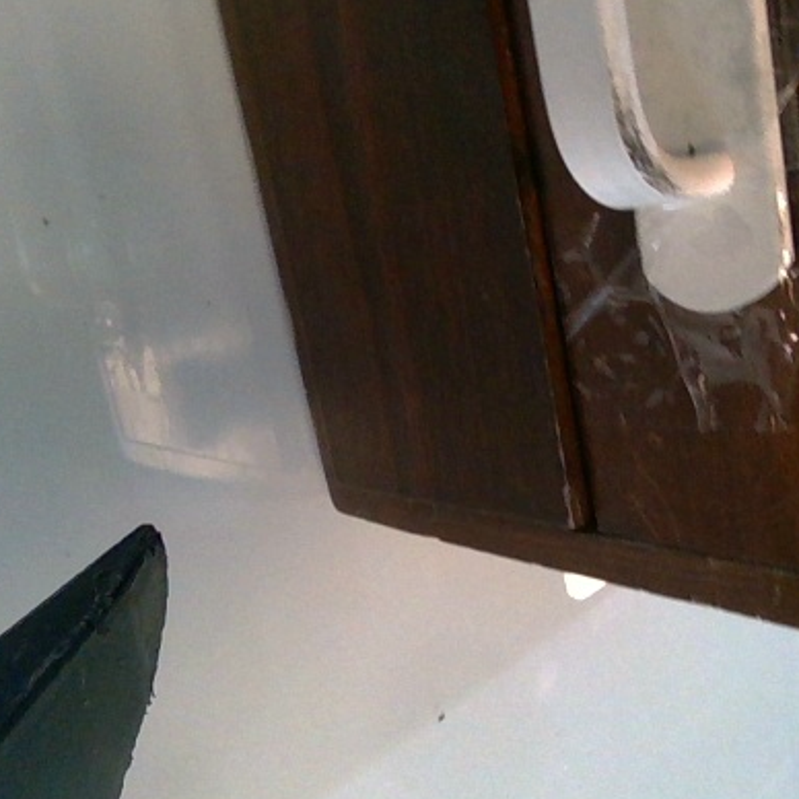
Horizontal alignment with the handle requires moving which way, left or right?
right

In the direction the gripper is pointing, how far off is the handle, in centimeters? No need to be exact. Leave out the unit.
7

